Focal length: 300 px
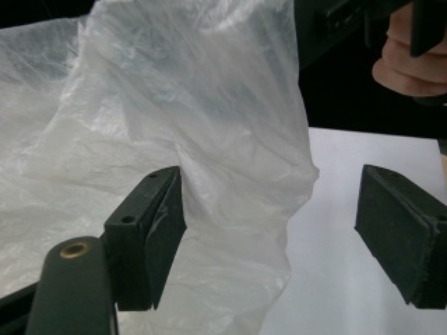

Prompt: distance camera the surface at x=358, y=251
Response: The camera is 25.0 centimeters from the surface at x=358, y=251.

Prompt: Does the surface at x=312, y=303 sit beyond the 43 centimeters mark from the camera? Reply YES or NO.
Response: NO

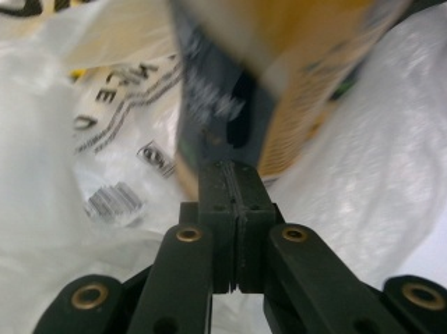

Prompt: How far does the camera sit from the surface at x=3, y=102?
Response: I'd say 15.7 centimeters.

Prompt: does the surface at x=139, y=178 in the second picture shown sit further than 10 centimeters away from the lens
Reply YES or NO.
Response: YES

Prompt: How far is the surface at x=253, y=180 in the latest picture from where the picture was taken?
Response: Its depth is about 9.2 centimeters.

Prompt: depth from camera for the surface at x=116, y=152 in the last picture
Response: 15.5 centimeters from the camera.

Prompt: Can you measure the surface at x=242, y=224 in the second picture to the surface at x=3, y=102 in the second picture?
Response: Roughly 15.8 centimeters.

